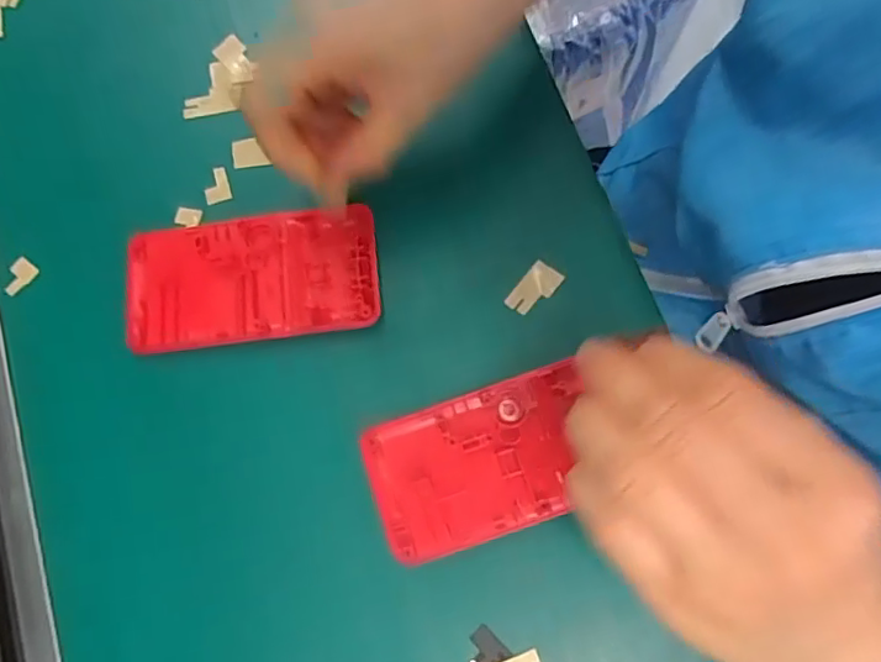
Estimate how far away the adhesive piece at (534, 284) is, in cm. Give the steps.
Endpoints: (553, 267), (516, 312)
Real span: about 2.8 cm
Span in the image = sqrt((553 - 516)^2 + (312 - 267)^2) = 58 px
Focal length: about 690 px
Depth = focal length * real span / span in the image = 690 * 2.8 / 58 = 33.3 cm
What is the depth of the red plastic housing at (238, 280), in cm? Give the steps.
Endpoints: (126, 295), (377, 262)
Real span: about 12.2 cm
Span in the image = sqrt((377 - 126)^2 + (295 - 262)^2) = 253 px
Depth = focal length * real span / span in the image = 690 * 12.2 / 253 = 33.3 cm
